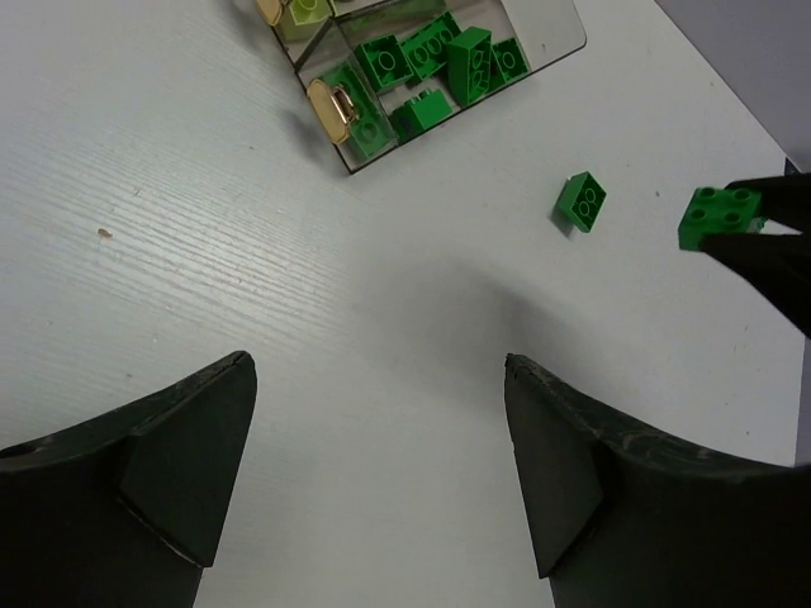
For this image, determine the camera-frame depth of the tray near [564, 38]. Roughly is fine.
The tray near [564, 38] sits about 407 mm away.

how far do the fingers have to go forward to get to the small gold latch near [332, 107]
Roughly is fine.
Still 201 mm.

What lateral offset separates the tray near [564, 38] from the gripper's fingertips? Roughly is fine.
Roughly 142 mm to the right for the tray near [564, 38].

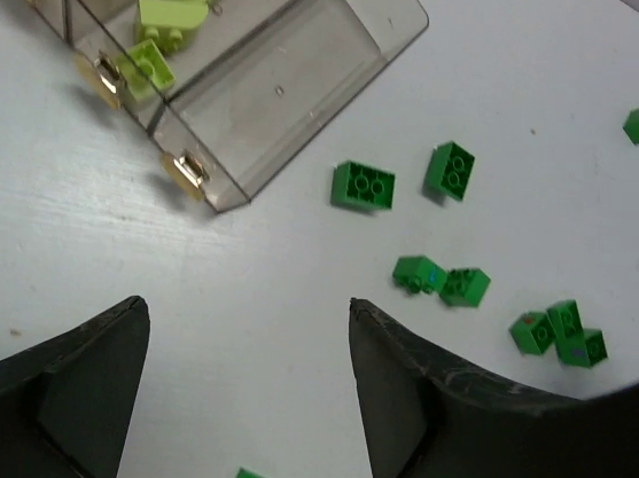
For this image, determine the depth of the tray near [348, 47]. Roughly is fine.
The tray near [348, 47] sits about 399 mm away.

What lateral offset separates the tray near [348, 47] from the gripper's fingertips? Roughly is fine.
Roughly 79 mm to the right for the tray near [348, 47].

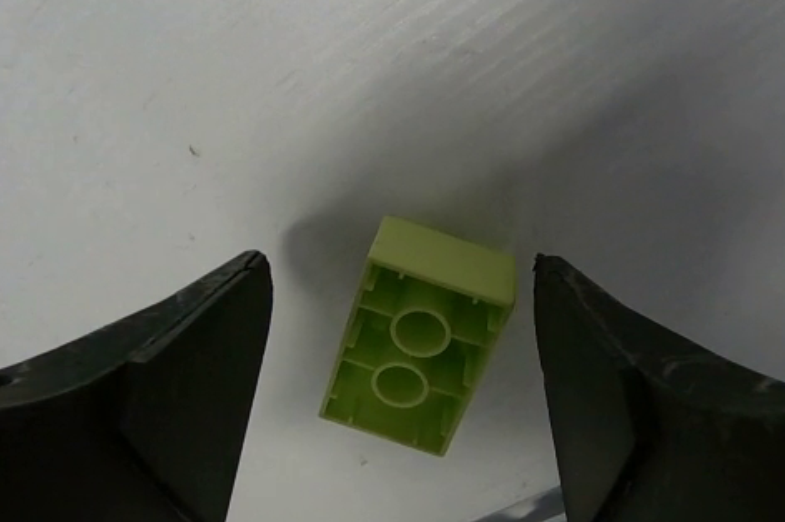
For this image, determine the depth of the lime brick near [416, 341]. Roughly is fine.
The lime brick near [416, 341] sits about 144 mm away.

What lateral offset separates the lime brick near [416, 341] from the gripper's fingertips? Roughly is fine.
Roughly 4 mm to the right for the lime brick near [416, 341].

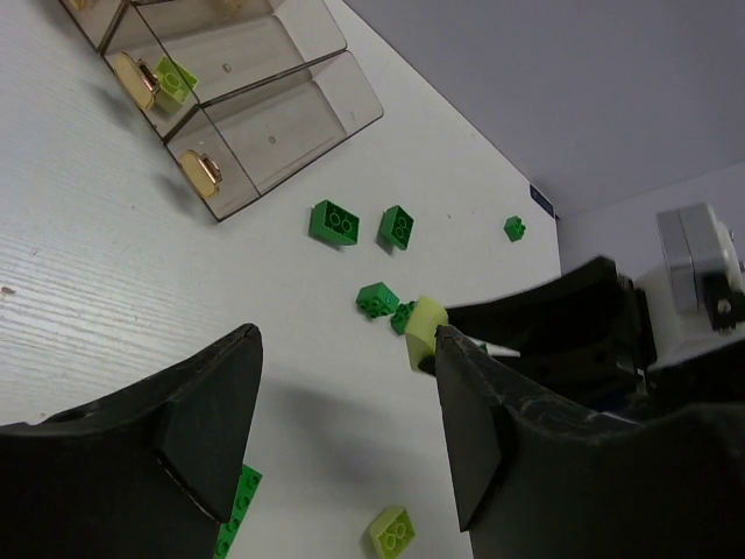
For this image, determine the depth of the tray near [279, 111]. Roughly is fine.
The tray near [279, 111] sits about 477 mm away.

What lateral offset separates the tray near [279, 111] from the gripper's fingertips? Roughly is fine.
Roughly 85 mm to the left for the tray near [279, 111].

